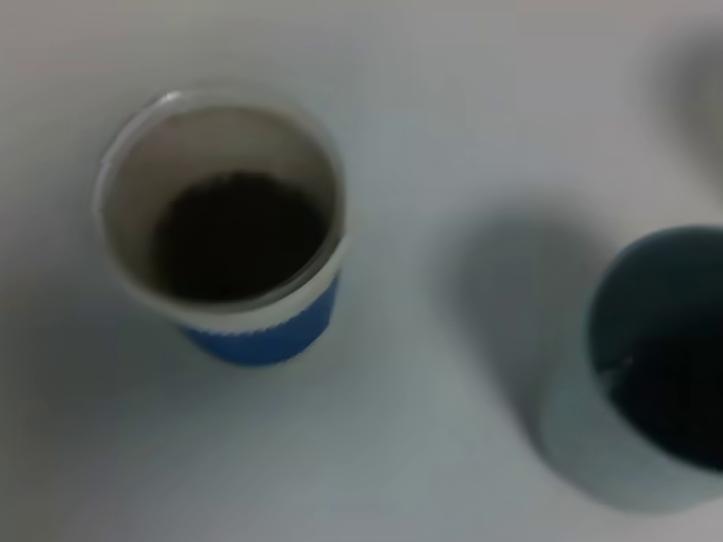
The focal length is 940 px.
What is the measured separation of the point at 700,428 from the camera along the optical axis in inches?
12.80

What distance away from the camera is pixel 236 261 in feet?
1.078

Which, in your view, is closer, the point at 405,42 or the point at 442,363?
the point at 442,363

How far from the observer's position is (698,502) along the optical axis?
290mm

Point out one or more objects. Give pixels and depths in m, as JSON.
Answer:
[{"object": "teal cup", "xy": [670, 383], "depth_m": 0.338}]

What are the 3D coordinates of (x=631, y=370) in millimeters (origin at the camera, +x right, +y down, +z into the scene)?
(97, 36, 347)

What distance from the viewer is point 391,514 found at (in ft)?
1.090

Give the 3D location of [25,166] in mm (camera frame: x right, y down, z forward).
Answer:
(-140, -44, 388)

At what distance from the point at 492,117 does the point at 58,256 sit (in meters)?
0.187

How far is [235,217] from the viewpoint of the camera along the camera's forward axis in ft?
1.091

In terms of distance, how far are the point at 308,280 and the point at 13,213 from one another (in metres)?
0.166

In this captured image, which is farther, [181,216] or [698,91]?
[698,91]

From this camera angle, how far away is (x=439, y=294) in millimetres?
366

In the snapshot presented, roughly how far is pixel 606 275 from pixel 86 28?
26.7cm

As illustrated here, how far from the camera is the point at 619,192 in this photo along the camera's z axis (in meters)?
0.386

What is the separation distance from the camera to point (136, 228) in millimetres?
310

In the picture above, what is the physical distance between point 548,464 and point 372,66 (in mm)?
183

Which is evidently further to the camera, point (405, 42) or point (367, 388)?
point (405, 42)
